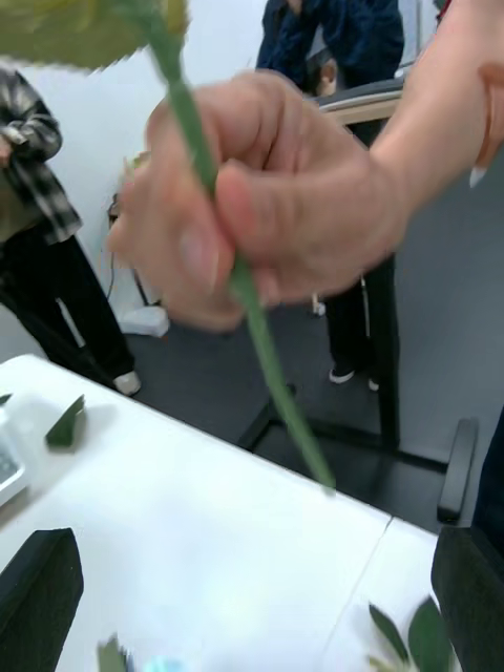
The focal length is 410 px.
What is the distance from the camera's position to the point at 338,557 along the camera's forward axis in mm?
405

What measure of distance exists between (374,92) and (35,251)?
1.263 m

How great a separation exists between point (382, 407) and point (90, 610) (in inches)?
41.92

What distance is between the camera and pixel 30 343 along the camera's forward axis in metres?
2.197

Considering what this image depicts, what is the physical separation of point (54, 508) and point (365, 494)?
1.002 metres

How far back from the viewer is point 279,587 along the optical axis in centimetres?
39.2

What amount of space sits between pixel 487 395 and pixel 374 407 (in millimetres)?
404

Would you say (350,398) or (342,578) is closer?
(342,578)

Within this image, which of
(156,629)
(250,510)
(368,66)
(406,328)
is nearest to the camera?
(156,629)

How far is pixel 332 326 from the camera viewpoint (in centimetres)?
168.5

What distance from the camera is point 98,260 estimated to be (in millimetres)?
2413

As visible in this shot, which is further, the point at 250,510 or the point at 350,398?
the point at 350,398

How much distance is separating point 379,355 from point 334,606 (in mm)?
911

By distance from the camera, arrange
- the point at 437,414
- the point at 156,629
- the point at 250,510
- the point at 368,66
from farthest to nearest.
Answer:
the point at 437,414 → the point at 368,66 → the point at 250,510 → the point at 156,629

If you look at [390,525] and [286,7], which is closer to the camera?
[390,525]

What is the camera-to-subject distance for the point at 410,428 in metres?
1.450

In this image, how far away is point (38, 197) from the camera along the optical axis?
56.75 inches

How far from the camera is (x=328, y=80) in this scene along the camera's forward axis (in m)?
1.101

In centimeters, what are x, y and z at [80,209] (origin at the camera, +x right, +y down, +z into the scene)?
(-91.6, -70.5, 226.1)

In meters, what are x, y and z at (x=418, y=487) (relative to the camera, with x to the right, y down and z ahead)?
(0.527, 0.461, 1.258)

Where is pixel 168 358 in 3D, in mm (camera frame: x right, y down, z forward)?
(-421, 114, 2231)

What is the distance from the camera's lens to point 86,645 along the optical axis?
38.8 centimetres

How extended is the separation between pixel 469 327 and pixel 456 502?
3.161 ft
